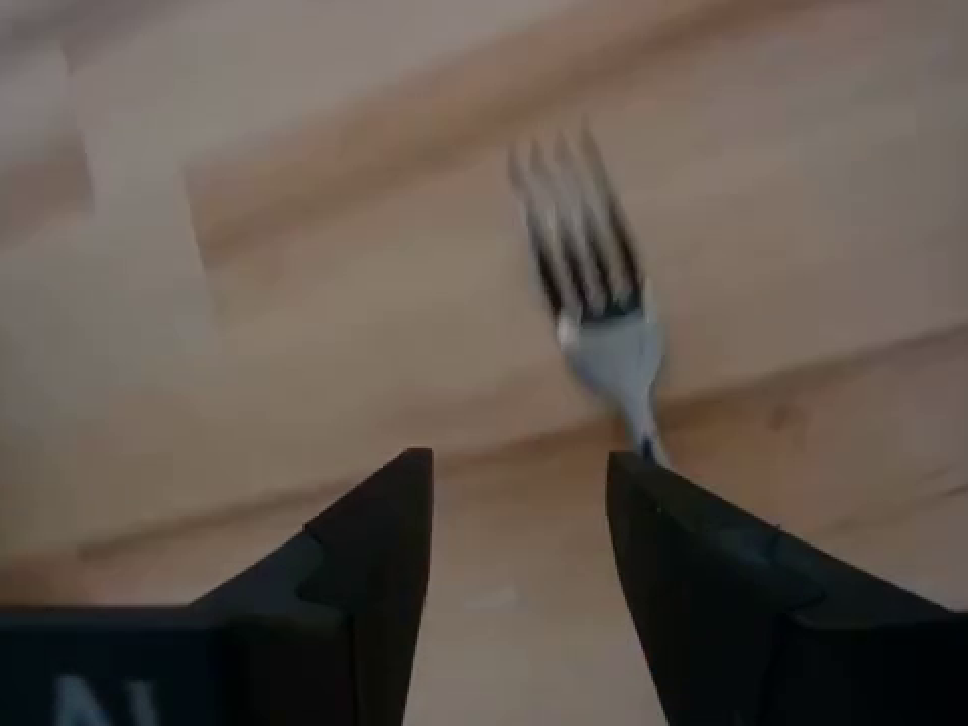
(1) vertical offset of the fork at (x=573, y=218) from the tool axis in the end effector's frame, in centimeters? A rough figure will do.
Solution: 4 up
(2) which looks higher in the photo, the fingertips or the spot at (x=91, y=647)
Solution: the fingertips
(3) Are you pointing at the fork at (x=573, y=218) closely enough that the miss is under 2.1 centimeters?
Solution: no
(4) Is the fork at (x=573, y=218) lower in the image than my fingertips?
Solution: no
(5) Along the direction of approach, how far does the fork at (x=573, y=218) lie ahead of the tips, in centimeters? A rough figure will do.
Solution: 5
